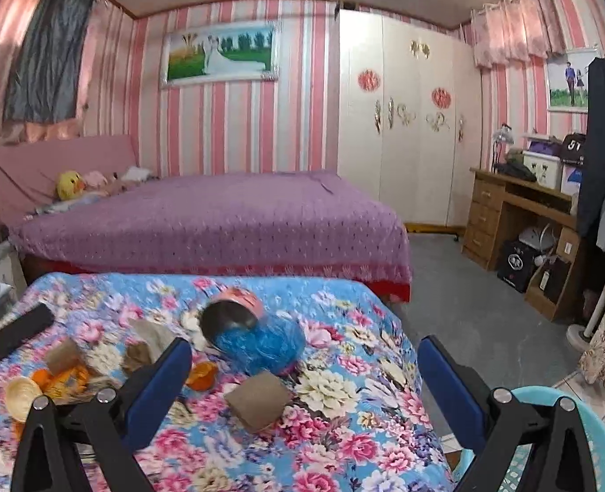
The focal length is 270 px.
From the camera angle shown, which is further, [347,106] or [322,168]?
[322,168]

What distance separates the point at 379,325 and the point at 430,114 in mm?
2499

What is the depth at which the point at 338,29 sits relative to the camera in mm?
1908

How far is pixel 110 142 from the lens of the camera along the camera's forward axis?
210.8 cm

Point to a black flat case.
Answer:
(21, 330)

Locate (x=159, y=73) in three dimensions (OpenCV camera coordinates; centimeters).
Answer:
(-158.9, -194.6, 230.1)

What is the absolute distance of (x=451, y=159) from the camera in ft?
7.596

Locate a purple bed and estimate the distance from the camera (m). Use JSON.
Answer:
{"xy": [214, 220], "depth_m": 1.003}

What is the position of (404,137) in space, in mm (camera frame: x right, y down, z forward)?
(924, -997, 2228)

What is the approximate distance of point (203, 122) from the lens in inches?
101.82

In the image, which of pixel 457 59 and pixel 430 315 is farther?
pixel 457 59

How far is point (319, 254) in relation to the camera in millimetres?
1028

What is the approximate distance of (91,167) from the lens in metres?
1.778

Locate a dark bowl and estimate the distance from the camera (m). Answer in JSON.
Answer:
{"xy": [230, 315], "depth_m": 0.307}

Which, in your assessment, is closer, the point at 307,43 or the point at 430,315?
the point at 430,315

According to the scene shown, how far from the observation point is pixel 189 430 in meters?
0.205

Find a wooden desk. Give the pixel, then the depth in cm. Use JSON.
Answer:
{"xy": [520, 228], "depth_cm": 157.9}

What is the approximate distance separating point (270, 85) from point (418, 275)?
2.337 m

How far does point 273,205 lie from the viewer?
115.5 centimetres

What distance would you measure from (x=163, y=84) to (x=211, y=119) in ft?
2.502

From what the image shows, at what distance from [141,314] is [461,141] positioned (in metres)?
2.883

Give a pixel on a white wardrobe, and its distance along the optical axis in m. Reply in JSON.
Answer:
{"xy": [409, 135], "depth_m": 2.226}

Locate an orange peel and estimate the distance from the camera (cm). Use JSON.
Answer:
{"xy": [202, 375], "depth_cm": 25.2}
